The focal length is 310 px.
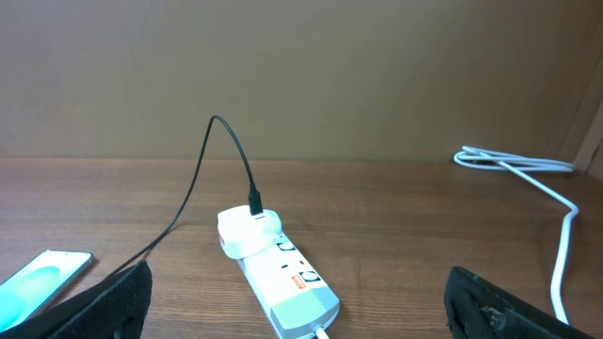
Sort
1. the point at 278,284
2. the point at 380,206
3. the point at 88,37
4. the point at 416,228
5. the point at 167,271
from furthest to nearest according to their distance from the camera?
the point at 88,37
the point at 380,206
the point at 416,228
the point at 167,271
the point at 278,284

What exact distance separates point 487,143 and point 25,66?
91.8 cm

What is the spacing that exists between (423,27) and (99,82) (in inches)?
24.07

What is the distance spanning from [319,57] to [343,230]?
0.32 metres

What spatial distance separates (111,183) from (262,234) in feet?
1.21

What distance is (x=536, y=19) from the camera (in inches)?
20.42

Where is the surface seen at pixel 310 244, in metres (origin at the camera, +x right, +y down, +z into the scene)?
(0.016, 0.098, 0.397)

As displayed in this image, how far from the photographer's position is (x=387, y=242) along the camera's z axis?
0.40m

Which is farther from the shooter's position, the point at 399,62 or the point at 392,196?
the point at 399,62

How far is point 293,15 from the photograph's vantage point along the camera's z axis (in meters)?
0.53

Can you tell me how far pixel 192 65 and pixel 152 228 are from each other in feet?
1.02

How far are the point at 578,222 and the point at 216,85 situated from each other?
62.8 cm

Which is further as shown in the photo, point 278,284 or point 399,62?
point 399,62

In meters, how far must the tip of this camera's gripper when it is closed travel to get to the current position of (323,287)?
0.23

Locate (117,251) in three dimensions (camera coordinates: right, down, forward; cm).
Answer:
(-23.0, 10.6, 38.5)

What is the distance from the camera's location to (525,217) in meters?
0.45

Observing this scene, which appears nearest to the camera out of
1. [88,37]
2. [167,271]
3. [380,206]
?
[167,271]

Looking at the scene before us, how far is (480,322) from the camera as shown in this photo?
7.8 cm

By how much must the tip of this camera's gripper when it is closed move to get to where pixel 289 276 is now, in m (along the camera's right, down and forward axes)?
(-0.009, 0.076, 0.219)

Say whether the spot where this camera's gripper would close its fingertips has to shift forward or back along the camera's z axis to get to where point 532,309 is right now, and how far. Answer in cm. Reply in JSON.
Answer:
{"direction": "back", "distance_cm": 2.8}

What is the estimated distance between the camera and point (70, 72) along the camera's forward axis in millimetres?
580

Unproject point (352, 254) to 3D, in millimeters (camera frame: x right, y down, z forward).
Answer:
(68, 107, 380)

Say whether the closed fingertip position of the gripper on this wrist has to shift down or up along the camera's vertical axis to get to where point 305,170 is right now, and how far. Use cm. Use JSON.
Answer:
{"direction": "up", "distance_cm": 3.0}

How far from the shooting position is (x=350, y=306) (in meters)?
0.31

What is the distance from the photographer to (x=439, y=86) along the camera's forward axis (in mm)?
574

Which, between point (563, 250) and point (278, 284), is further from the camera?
point (563, 250)

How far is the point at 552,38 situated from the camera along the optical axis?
20.88 inches
